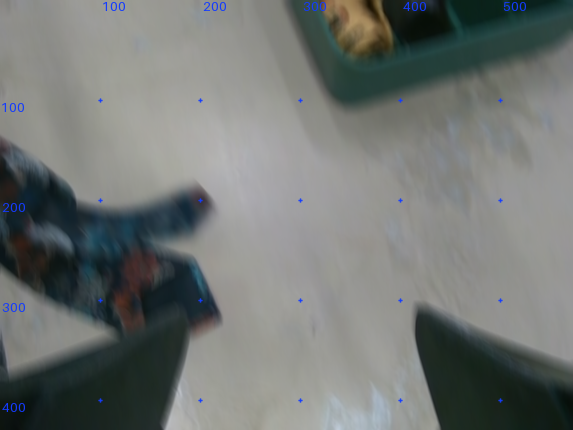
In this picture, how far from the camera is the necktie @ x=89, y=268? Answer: 34.1 cm
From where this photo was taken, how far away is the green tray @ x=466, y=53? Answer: 35.7 cm
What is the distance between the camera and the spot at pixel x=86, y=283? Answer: 34.0 cm
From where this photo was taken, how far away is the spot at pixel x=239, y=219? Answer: 36.9 cm
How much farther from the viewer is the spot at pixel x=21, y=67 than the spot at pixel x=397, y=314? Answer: 6.8 cm
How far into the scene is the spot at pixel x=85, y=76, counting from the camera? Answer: 41.0 cm
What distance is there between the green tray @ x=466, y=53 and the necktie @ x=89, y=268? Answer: 39.2 cm
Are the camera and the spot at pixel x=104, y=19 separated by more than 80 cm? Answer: No
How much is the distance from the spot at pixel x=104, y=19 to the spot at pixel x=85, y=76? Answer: 7.2 cm
